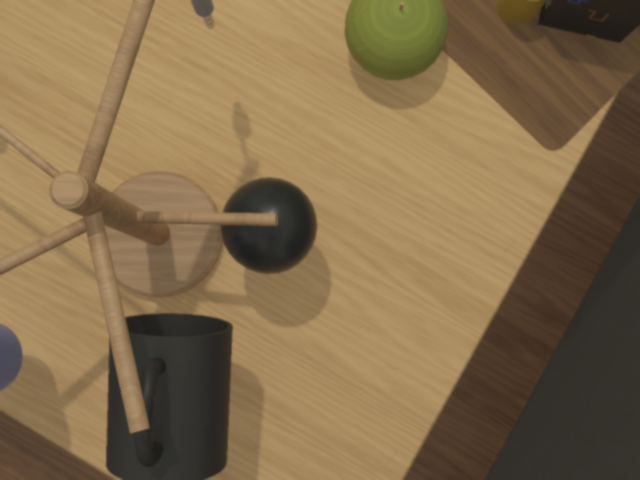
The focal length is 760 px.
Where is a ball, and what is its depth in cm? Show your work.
Pixel: (270, 240)
Opposite edges: (262, 273), (275, 178)
Size in pixels = √((275 - 262)² + (273 - 178)²) = 96 px
True size ≈ 6.4 cm
Depth = focal length · true size / size in pixels = 760 · 6.4 / 96 = 50.7 cm
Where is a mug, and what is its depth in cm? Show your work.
Pixel: (177, 399)
Opposite edges: (108, 395), (229, 398)
Size in pixels = √((229 - 108)² + (398 - 395)²) = 121 px
True size ≈ 7.3 cm
Depth = focal length · true size / size in pixels = 760 · 7.3 / 121 = 45.9 cm
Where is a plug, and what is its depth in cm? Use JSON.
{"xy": [204, 11], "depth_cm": 48.9}
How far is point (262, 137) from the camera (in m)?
0.62
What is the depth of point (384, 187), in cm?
61.5
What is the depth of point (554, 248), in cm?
144.4
